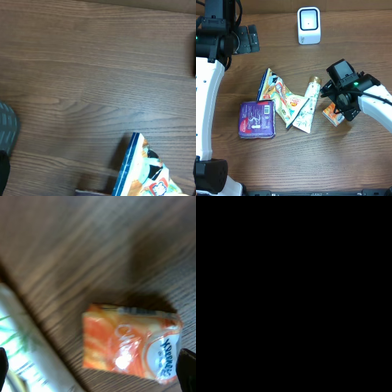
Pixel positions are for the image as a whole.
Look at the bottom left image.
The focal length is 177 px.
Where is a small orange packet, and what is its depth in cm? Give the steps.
Location: (131, 343)
Endpoints: (125, 373), (135, 307)
Size in the image = √((135 - 125)² + (373 - 307)²) = 67 px
Actual size ≈ 5.2 cm
Depth = focal length × actual size / size in the image = 177 × 5.2 / 67 = 13.7 cm
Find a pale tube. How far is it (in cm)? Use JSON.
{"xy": [11, 332], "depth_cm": 14.6}
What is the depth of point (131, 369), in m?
0.136
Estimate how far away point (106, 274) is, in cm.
15.1
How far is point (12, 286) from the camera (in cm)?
17.7
